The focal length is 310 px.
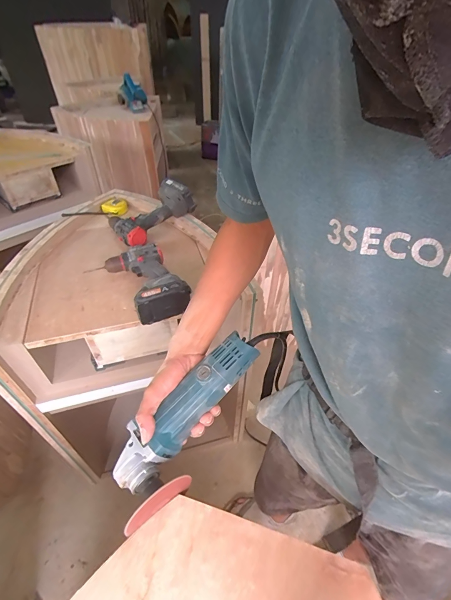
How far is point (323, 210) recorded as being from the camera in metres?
0.219

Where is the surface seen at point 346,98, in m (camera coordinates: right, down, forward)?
(0.066, -0.111, 0.169)

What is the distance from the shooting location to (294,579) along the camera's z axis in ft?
1.111

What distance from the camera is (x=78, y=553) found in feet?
3.655

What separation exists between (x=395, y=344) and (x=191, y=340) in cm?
28.5

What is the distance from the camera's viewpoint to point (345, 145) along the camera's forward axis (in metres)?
0.182

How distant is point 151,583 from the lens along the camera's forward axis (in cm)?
33.6

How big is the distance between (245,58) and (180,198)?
688mm

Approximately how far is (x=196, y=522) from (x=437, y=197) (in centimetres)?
41.5

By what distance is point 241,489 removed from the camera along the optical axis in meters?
1.241

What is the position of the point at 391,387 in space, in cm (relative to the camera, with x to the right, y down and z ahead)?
(14.5, 7.7, 26.9)

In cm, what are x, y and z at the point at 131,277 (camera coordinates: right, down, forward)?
(-24.6, -5.9, 80.3)

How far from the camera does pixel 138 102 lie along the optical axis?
6.486 ft

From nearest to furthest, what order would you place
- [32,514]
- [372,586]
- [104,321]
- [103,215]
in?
[372,586]
[104,321]
[103,215]
[32,514]

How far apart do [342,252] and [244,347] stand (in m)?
0.248

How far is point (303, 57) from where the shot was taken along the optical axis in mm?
186

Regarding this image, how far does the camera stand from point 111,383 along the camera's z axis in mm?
816

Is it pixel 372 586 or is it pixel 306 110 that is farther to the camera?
pixel 372 586

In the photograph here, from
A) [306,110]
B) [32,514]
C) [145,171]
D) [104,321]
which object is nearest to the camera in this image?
[306,110]

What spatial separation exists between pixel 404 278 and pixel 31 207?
1711 mm

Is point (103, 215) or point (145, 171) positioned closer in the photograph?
point (103, 215)

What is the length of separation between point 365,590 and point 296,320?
301 millimetres

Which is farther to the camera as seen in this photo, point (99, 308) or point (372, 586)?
point (99, 308)
